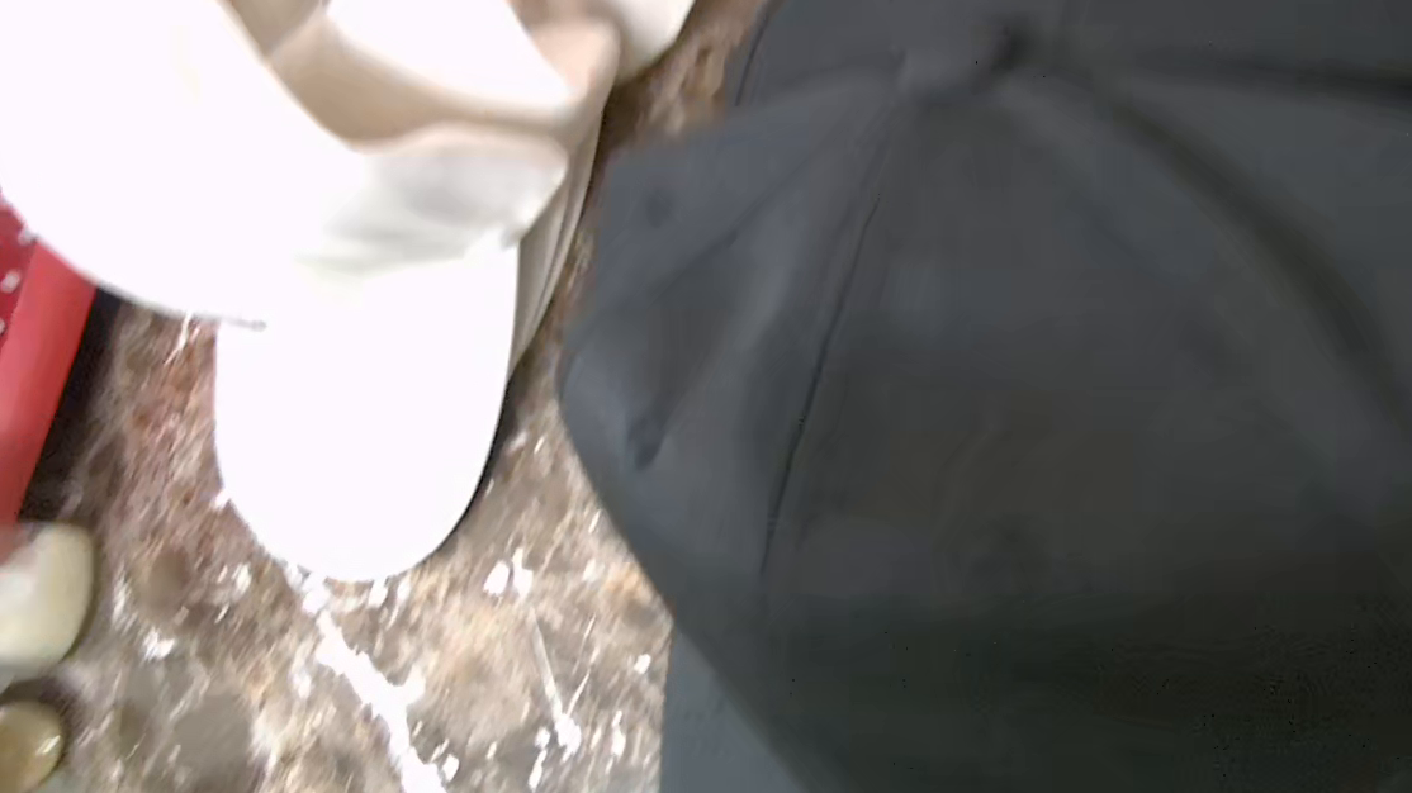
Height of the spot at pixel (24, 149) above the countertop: 0.13 m
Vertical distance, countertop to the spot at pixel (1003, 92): 0.09 m
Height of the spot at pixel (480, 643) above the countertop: 0.00 m
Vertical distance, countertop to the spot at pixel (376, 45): 0.09 m
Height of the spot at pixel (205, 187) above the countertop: 0.11 m
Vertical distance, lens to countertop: 0.20 m
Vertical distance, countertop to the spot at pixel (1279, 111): 0.08 m
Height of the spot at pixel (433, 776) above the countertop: 0.00 m
